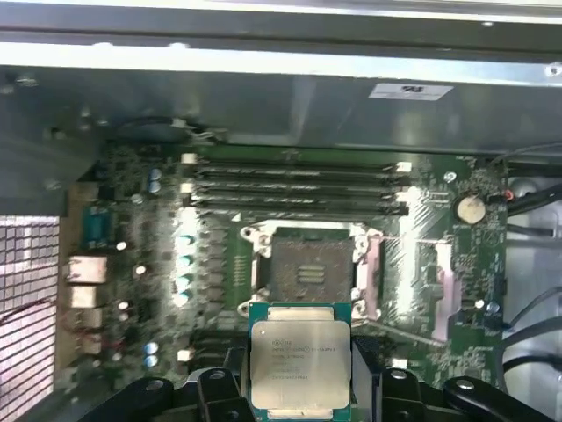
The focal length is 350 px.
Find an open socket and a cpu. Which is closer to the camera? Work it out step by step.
Open socket: at (307, 268), depth ≈ 25.3 cm
Cpu: at (300, 356), depth ≈ 15.0 cm
Depths: 15.0 < 25.3
Closer: cpu
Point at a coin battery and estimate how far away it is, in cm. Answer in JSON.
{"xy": [471, 208], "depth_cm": 25.0}
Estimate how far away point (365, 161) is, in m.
0.254
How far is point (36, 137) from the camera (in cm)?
15.8
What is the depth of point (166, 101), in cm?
17.4
